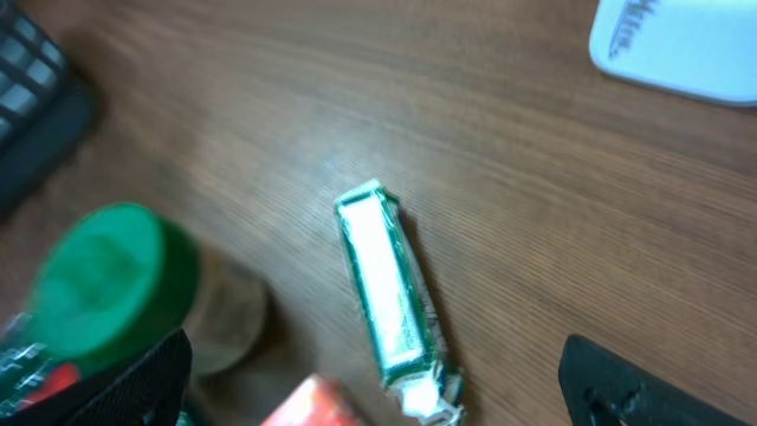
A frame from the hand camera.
The camera is separated from the jar at pixel [133, 282] by fifteen centimetres.
To be in line with the jar at pixel [133, 282], the fingertips should slide nine centimetres to the left.
